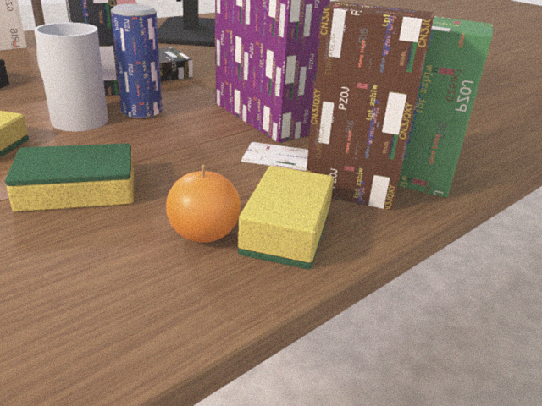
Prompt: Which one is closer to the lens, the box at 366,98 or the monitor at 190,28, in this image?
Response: box

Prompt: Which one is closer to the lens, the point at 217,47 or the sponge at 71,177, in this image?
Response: sponge at 71,177

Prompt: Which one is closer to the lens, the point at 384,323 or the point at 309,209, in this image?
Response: point at 309,209

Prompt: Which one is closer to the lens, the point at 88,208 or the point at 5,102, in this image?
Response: point at 88,208

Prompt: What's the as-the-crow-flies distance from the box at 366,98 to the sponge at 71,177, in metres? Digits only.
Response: 0.271

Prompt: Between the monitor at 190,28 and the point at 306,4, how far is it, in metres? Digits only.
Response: 0.567

